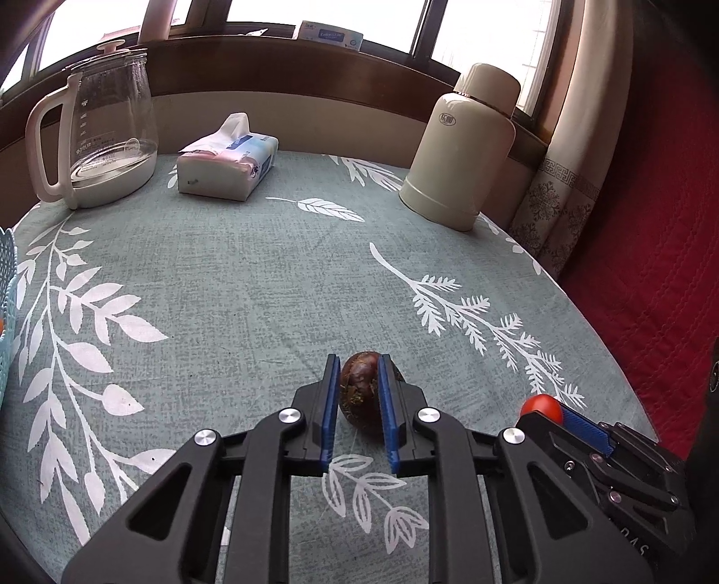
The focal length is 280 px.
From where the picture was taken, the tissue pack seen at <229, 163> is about 9.5 in away.
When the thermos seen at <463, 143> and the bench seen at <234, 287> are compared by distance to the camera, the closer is the bench.
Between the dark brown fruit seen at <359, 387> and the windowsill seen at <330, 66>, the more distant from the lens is the windowsill.
